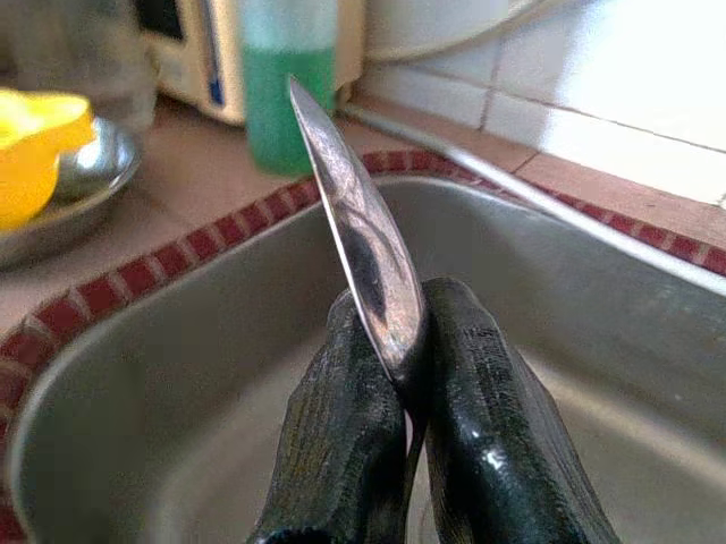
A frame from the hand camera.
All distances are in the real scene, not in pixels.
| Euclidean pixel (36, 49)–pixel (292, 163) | 20.6cm |
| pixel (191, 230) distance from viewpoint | 25.7cm |
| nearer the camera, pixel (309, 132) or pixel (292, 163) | pixel (309, 132) |
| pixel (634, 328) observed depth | 30.0cm |
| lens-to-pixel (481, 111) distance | 38.7cm |
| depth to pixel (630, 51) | 30.7cm |
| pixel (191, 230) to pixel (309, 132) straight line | 19.1cm |
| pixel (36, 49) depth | 32.4cm |
